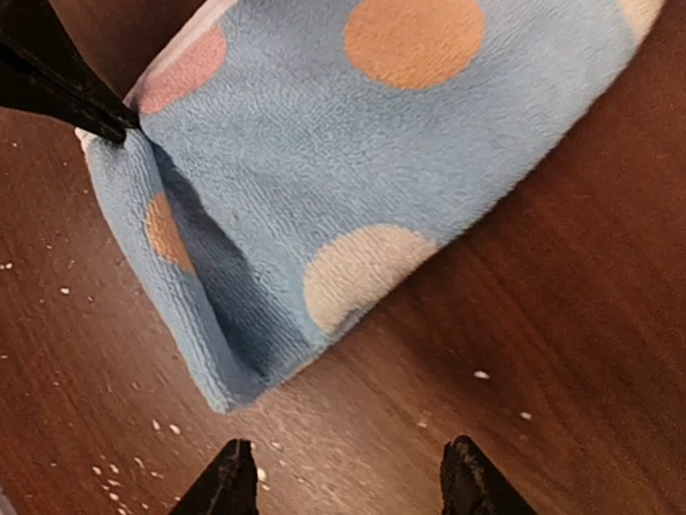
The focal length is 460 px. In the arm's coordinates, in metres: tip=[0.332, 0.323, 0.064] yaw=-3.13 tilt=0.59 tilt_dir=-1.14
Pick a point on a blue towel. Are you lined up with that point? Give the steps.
Blue towel: at (405, 51)
Spot straight below the gripper: (392, 397)
Error right in the image ≈ 0.011 m
Error up in the image ≈ 0.112 m
Image right, in the arm's axes = (cos(yaw), sin(yaw)) = (cos(-3.13), sin(-3.13)) = (-1.000, -0.012)
Image up, in the arm's axes = (-sin(yaw), cos(yaw)) = (0.012, -1.000)
Move = error right × image right + error up × image up = 0.011 × (-1.000, -0.012) + 0.112 × (0.012, -1.000) = (-0.010, -0.112) m
Target = tip + move = (0.332, 0.323) + (-0.010, -0.112) = (0.322, 0.211) m
Distance to move = √((-0.010)² + (-0.112)²) = 0.112 m
Lined up (within 0.02 m)? 0.112 ≥ 0.02, so no
